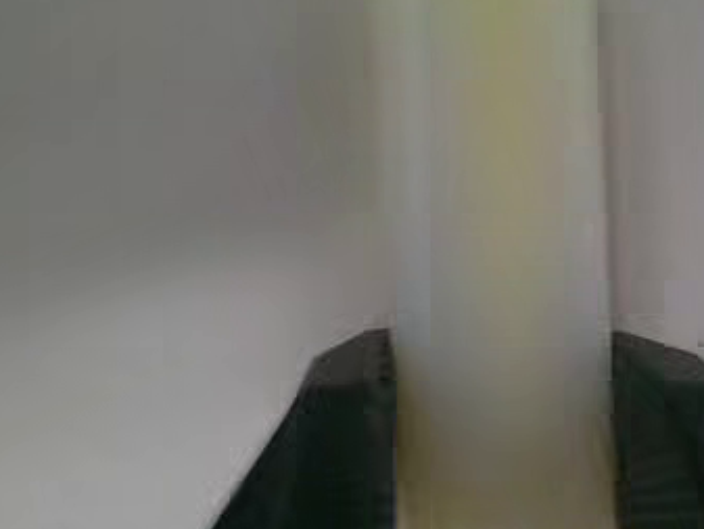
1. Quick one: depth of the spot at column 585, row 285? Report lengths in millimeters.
~87 mm
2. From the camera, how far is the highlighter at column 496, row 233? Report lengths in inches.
~3.4 in
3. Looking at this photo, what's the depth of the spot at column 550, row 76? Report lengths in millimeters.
~88 mm
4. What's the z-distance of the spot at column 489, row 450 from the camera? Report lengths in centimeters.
~8.4 cm
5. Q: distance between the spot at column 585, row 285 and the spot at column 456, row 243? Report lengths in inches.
~0.6 in
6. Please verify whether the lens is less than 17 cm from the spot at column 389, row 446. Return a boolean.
true
